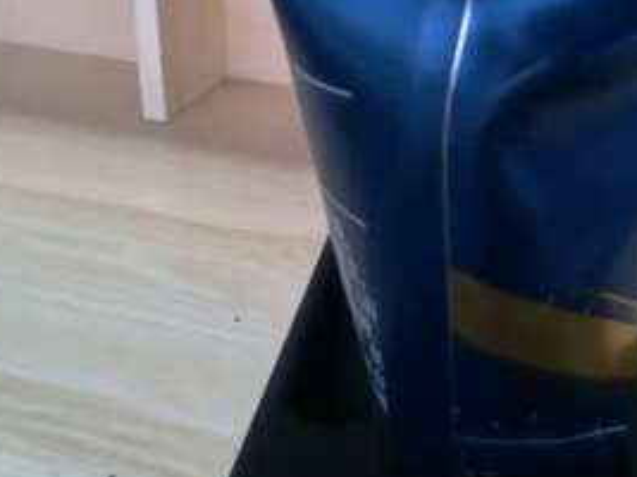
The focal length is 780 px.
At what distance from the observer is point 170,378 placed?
0.34 meters

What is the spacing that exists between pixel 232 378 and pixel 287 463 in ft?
0.87

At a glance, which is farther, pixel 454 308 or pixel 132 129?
pixel 132 129

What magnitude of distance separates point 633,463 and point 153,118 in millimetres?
531

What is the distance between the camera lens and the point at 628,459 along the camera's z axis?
7.3 centimetres

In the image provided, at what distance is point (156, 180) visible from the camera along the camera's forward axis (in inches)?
19.34

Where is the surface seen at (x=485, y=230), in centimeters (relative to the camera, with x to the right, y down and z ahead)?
(1.2, -0.1, 5.7)

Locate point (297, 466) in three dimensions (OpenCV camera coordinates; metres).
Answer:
(-0.002, 0.022, 0.077)

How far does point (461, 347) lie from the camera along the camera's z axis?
0.06 meters

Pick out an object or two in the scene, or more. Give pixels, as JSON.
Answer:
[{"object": "blue tube", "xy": [530, 122]}]

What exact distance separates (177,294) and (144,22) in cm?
24.5

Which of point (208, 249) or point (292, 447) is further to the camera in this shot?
point (208, 249)

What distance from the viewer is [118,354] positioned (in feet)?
1.16

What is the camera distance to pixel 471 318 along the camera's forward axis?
0.06 m

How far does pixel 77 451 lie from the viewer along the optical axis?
12.22 inches

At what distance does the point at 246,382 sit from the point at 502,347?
0.28m

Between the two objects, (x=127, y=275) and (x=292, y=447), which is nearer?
(x=292, y=447)

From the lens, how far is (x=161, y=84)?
568mm
